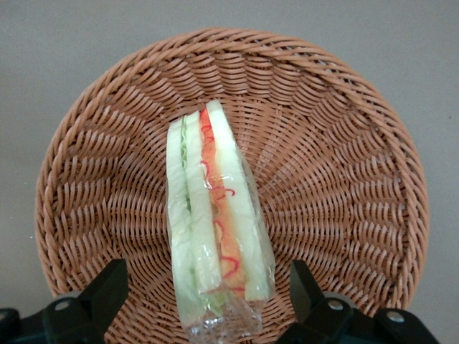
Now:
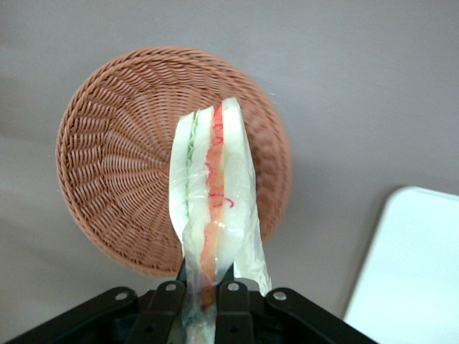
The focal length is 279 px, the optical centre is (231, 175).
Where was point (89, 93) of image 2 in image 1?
[110, 93]
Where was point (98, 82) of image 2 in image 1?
[128, 76]
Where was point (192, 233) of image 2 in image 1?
moved
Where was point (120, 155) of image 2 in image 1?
[139, 194]
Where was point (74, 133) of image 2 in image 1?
[74, 155]
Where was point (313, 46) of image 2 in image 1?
[449, 62]
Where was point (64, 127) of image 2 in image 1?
[58, 145]
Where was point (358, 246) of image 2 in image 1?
out of view
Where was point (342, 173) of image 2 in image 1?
out of view
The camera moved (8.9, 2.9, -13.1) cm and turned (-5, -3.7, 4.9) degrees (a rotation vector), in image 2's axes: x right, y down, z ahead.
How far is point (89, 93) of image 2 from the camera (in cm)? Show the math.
Same point in image 1: (110, 93)
Lens distortion: small
With the camera's turn undone = (110, 93) rotated by (5, 3.7, -4.9) degrees = (120, 78)
Disparity in x = 120 - 89 = 31 px
Pixels from centre = 120 - 231 = -111 px
Depth = (focal length × move right - pixels from centre × move ahead) / disparity = (279 × 8.9 - (-111) × (-13.1)) / 31 = (2483.1 - 1454.1) / 31 = 1029 / 31 = 33.2 cm
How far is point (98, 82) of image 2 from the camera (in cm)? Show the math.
Same point in image 1: (128, 76)
Lens distortion: small
With the camera's turn undone = (128, 76) rotated by (5, 3.7, -4.9) degrees = (136, 59)
Disparity in x = 136 - 98 = 38 px
Pixels from centre = 136 - 231 = -95 px
Depth = (focal length × move right - pixels from centre × move ahead) / disparity = (279 × 8.9 - (-95) × (-13.1)) / 38 = (2483.1 - 1244.5) / 38 = 1238.6 / 38 = 32.6 cm
